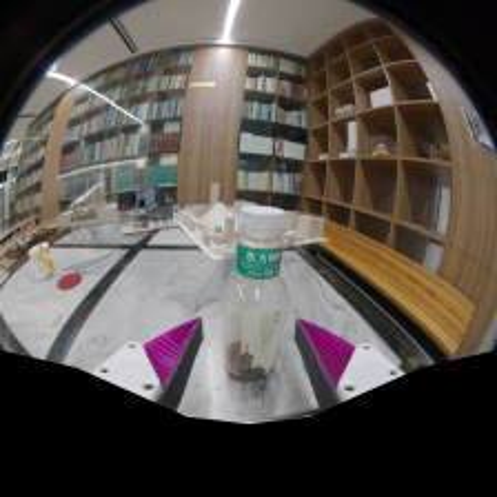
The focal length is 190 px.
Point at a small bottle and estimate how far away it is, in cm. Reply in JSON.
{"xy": [256, 302], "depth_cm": 16.3}
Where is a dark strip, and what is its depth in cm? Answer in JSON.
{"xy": [112, 276], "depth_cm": 40.6}
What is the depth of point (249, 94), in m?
2.07
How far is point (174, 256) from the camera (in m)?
0.57
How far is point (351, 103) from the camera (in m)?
1.64
